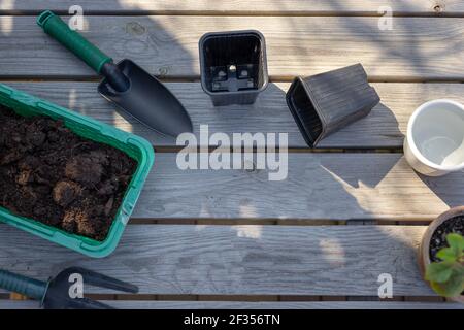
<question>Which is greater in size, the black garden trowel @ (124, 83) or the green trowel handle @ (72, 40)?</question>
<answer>The black garden trowel</answer>
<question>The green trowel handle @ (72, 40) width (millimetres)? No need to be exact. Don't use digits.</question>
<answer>Twenty-four millimetres</answer>
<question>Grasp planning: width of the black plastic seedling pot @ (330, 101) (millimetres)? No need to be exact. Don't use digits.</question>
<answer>Seventy-eight millimetres</answer>
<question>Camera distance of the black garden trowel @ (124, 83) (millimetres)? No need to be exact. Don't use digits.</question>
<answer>Nine hundred ninety-three millimetres</answer>
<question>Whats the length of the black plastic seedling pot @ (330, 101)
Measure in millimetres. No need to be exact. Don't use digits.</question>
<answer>One hundred twelve millimetres</answer>
